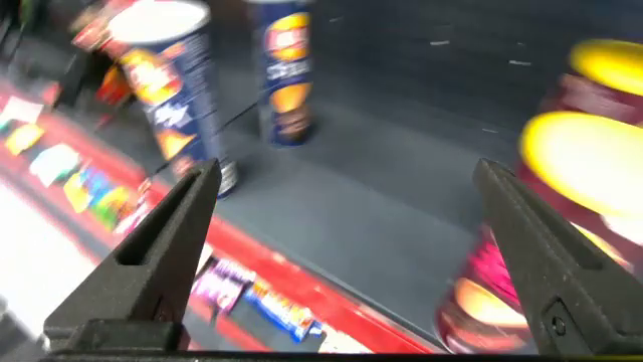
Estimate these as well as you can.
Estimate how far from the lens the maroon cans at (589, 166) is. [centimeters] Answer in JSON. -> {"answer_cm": 14.6}
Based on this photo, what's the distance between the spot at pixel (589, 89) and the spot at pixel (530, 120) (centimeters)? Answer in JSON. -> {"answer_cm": 18.4}
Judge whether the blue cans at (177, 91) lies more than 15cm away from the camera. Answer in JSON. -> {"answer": true}
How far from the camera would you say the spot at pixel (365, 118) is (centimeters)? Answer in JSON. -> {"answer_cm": 52.4}
